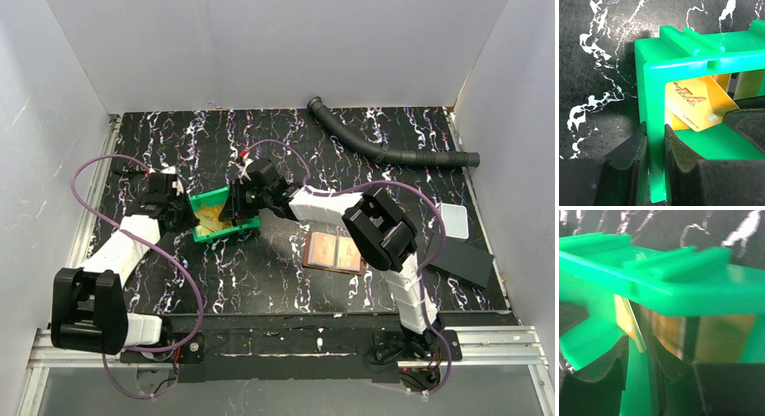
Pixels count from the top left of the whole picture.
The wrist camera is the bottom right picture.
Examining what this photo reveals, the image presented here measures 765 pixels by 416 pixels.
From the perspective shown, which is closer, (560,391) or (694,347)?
(560,391)

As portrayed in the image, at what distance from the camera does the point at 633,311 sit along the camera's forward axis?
0.188m

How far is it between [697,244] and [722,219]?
0.026 m

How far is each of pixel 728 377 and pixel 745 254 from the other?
0.426 feet

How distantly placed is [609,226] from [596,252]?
0.397 feet

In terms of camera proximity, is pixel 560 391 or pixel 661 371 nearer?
pixel 560 391

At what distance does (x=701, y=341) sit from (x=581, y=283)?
0.118 metres

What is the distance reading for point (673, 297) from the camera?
0.064 m

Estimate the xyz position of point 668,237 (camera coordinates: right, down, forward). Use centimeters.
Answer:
(0.5, -7.2, 17.9)

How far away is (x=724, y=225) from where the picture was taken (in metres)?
0.148

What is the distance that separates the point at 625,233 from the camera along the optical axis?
21.4 cm

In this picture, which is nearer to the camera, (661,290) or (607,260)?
(661,290)

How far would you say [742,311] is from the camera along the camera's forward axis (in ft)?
0.232

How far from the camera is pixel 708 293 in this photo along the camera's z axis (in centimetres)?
6.5

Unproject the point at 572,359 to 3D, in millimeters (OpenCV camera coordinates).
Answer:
(-87, 45, 171)

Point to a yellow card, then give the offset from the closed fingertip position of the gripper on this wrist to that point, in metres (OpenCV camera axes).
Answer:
[629,322], offset (-0.009, -0.009, 0.047)

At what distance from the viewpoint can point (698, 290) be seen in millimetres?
65

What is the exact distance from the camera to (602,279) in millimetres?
83
